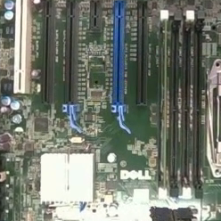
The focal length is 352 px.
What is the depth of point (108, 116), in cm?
31.0
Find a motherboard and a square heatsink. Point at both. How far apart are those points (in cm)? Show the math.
Motherboard: at (139, 94), depth: about 30.9 cm
Square heatsink: at (68, 178), depth: about 29.8 cm
Offset across the image: about 9.3 cm
Depth offset = 30.9 - 29.8 = 1.1 cm
Distance = sqrt(offset across the image^2 + depth offset^2) = sqrt(9.3^2 + 1.1^2) = 9.4 cm
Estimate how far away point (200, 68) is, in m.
0.313
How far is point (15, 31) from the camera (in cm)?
29.7
